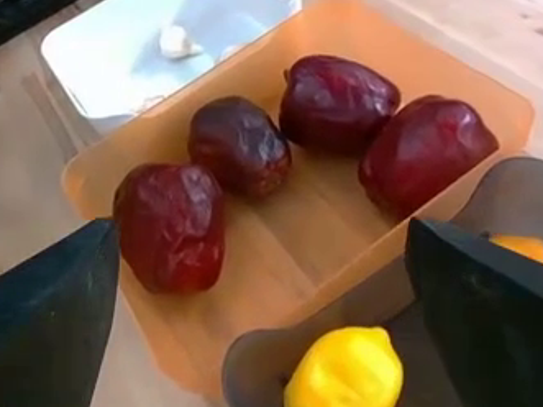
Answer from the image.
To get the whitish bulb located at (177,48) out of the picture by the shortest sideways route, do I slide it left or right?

left

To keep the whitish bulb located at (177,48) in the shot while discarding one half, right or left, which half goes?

right

